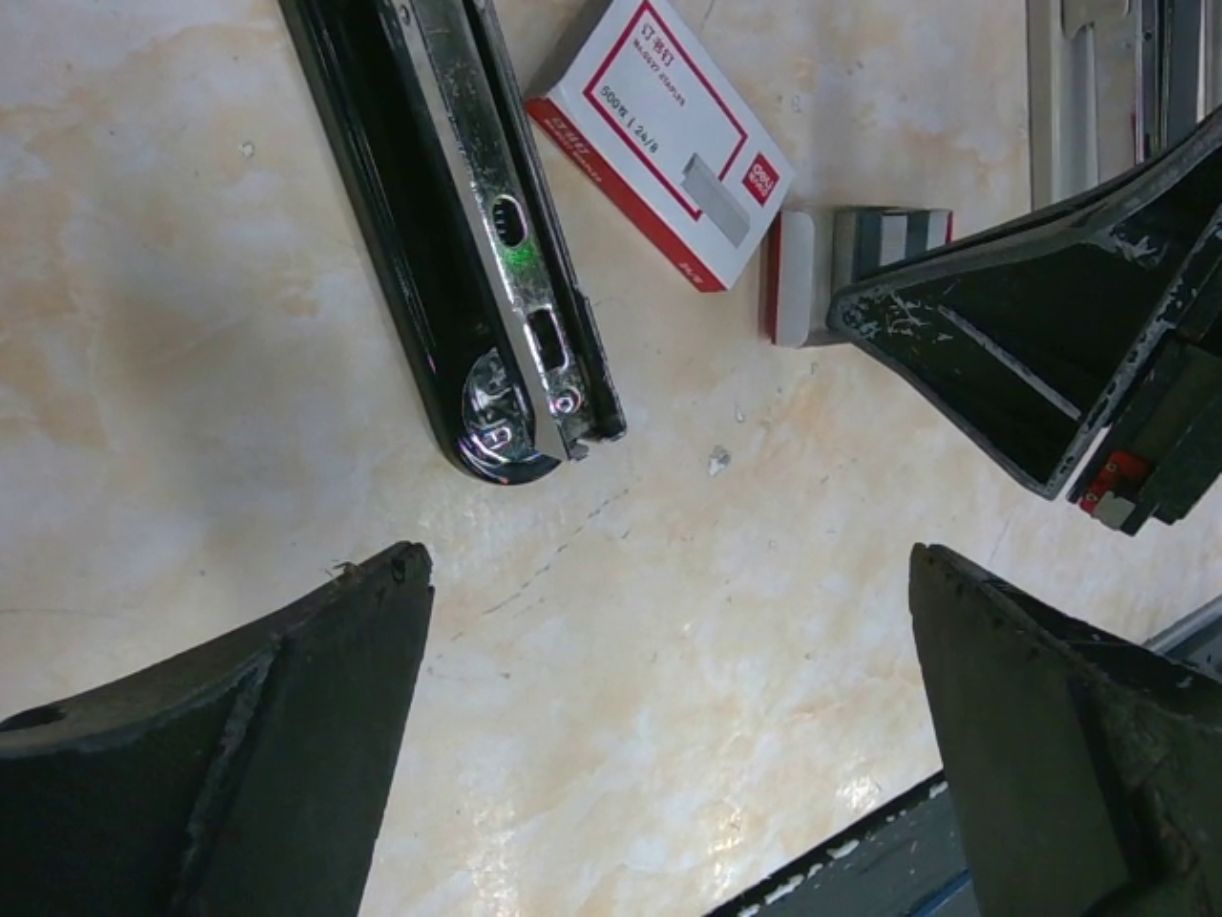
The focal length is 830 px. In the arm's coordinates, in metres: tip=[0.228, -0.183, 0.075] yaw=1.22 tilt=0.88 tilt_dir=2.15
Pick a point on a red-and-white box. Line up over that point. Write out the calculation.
Red-and-white box: at (640, 109)
Where the gripper would land: (509, 493)
Error right in the image: about 0.026 m
Error up in the image: about 0.088 m
Image right, in the arm's axes = (cos(yaw), sin(yaw)) = (cos(1.22), sin(1.22)) = (0.344, 0.939)
Image up, in the arm's axes = (-sin(yaw), cos(yaw)) = (-0.939, 0.344)
Move = error right * image right + error up * image up = 0.026 * (0.344, 0.939) + 0.088 * (-0.939, 0.344) = (-0.074, 0.055) m
Goal = tip + move = (0.228, -0.183) + (-0.074, 0.055) = (0.154, -0.128) m
Distance to move = sqrt((-0.074)^2 + 0.055^2) = 0.092 m
Already lined up (within 0.02 m)? 0.092 >= 0.02, so no
